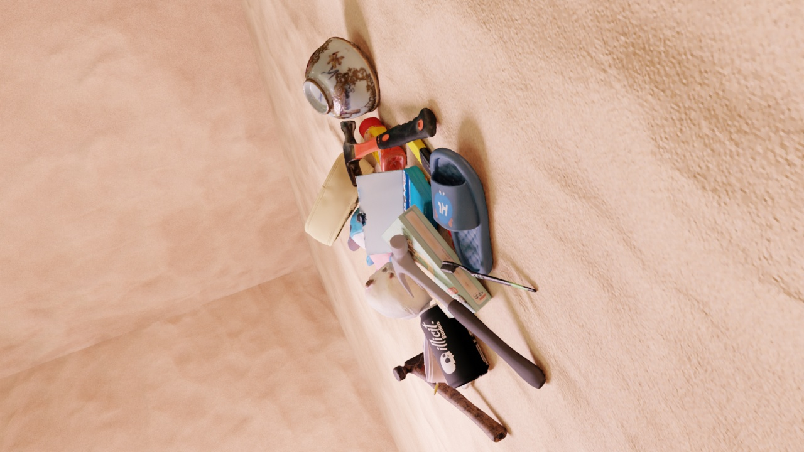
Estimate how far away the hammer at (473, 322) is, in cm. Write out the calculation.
Edges: (389, 239), (540, 388)
Actual size across the view: about 32.5 cm
Size in the image = sqrt((540 - 389)^2 + (388 - 239)^2) = 212 px
Focal length: about 580 px
Distance from the camera = focal length * actual size / size in the image = 580 * 32.5 / 212 = 88.9 cm
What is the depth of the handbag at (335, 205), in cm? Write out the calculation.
Edges: (364, 160), (322, 244)
Actual size across the view: about 22.3 cm
Size in the image = sqrt((364 - 322)^2 + (244 - 160)^2) = 94 px
Distance from the camera = focal length * actual size / size in the image = 580 * 22.3 / 94 = 137.6 cm
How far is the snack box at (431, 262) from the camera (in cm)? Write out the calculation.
Edges: (396, 218), (484, 306)
Actual size across the view: about 20.6 cm
Size in the image = sqrt((484 - 396)^2 + (306 - 218)^2) = 124 px
Distance from the camera = focal length * actual size / size in the image = 580 * 20.6 / 124 = 96.4 cm
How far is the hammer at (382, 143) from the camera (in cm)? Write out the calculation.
Edges: (343, 148), (435, 133)
Actual size across the view: about 16.2 cm
Size in the image = sqrt((435 - 343)^2 + (148 - 133)^2) = 93 px
Distance from the camera = focal length * actual size / size in the image = 580 * 16.2 / 93 = 101.0 cm
